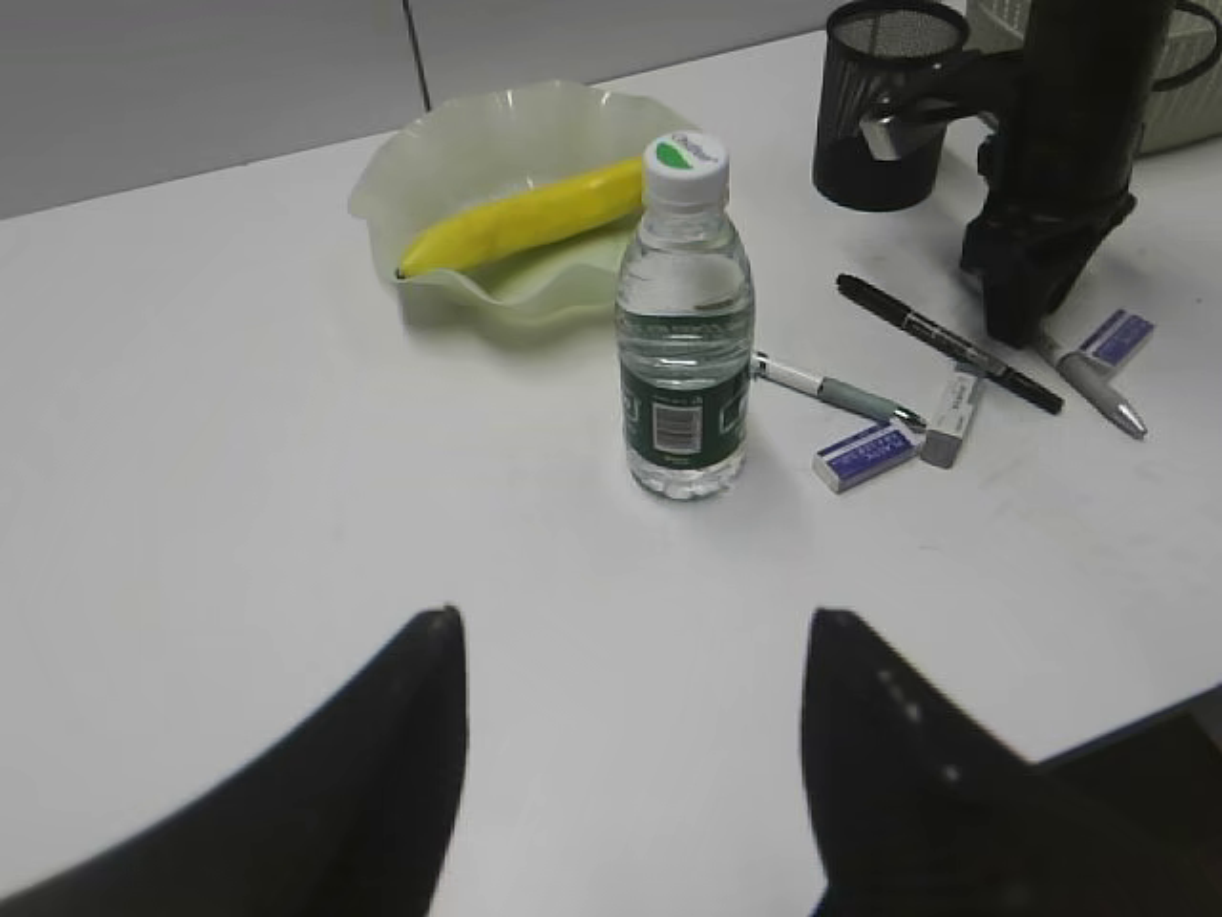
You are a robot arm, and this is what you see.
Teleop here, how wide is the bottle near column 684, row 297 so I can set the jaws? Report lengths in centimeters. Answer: 5.5 cm
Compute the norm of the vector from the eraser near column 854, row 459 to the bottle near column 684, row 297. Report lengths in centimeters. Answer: 13.6 cm
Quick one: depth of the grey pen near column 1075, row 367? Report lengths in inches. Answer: 18.9 in
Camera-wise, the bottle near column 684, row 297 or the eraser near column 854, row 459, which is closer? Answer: The bottle
